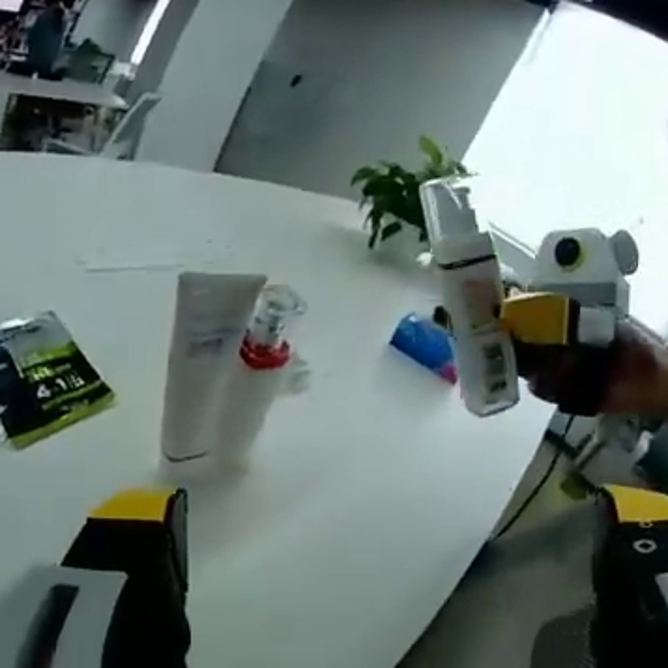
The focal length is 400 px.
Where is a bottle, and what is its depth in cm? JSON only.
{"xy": [463, 247], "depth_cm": 18.5}
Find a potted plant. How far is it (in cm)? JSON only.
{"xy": [388, 184], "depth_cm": 106.2}
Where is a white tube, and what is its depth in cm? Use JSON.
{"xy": [212, 313], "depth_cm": 21.3}
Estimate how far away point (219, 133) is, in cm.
267.2
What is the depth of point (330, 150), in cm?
299.4
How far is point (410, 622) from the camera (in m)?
0.248
